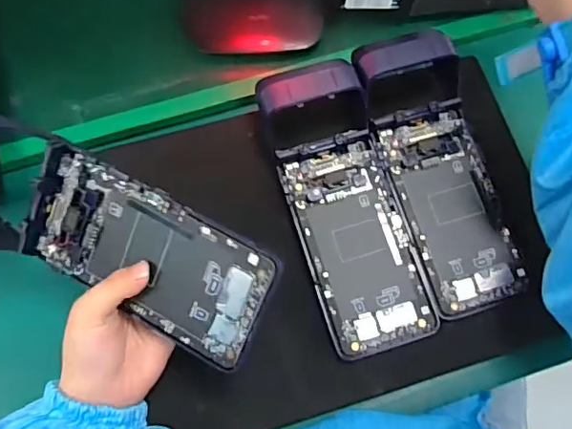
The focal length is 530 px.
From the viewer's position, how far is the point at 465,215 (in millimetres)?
419

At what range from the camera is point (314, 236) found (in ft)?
1.341

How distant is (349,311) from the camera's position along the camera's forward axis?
1.287ft

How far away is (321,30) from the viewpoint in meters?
0.466

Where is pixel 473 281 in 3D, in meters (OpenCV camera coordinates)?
(0.141, 0.050, 0.400)

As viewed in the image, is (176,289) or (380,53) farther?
(380,53)

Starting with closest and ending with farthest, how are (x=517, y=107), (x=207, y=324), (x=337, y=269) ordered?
1. (x=207, y=324)
2. (x=337, y=269)
3. (x=517, y=107)

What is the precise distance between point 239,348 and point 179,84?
256mm

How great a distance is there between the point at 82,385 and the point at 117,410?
0.094 feet

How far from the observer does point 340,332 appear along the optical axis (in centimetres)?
38.8

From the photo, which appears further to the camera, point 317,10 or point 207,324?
point 317,10

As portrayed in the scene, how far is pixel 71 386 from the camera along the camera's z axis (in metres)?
0.327

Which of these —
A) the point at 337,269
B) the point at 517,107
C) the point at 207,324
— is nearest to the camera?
the point at 207,324

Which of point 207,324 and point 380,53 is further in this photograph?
point 380,53

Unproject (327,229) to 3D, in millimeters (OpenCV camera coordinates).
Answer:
(32, 12, 410)

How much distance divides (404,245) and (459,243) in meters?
0.043

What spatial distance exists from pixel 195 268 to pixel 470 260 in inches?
8.52

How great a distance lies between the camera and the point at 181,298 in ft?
1.039

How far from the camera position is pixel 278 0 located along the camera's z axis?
0.460 m

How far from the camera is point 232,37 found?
0.454 m

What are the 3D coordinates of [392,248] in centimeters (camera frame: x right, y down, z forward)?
(8.2, 2.6, 40.8)

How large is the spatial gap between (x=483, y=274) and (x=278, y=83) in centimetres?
21.4

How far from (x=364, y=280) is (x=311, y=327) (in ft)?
0.173
